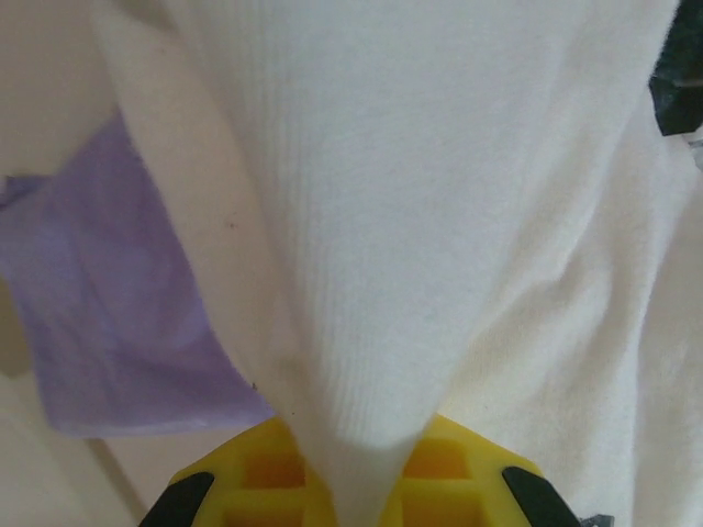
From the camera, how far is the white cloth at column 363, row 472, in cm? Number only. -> 6.4
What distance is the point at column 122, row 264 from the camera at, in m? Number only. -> 0.273
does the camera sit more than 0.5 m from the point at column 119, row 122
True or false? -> false
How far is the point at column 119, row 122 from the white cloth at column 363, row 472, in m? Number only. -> 0.248
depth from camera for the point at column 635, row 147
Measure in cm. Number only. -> 16.6
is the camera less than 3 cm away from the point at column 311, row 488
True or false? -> false
